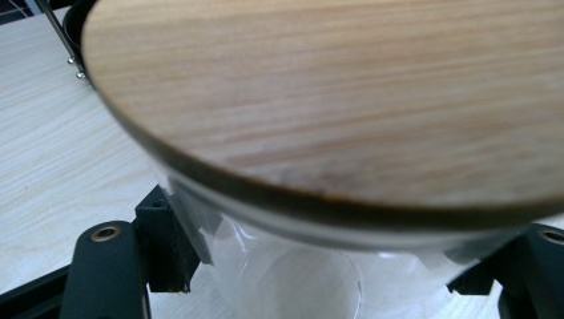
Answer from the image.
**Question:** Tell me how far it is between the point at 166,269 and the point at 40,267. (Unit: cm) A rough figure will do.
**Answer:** 14 centimetres

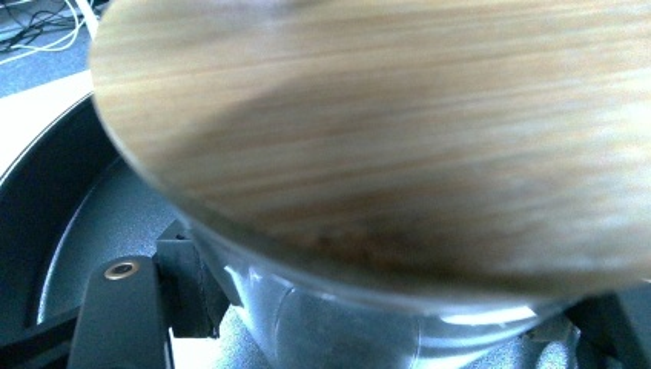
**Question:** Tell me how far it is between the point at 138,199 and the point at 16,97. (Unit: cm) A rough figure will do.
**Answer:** 16 centimetres

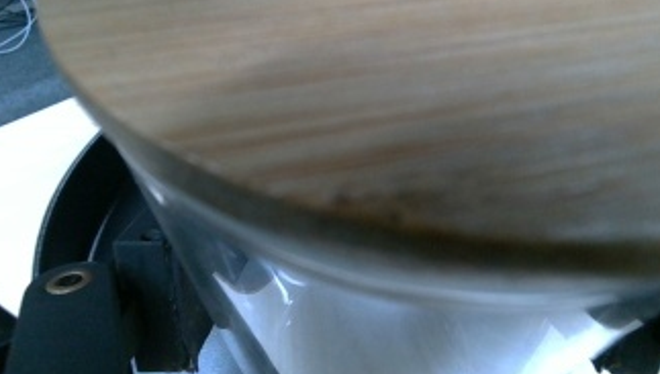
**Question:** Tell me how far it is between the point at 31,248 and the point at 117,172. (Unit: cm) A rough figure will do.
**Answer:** 6 centimetres

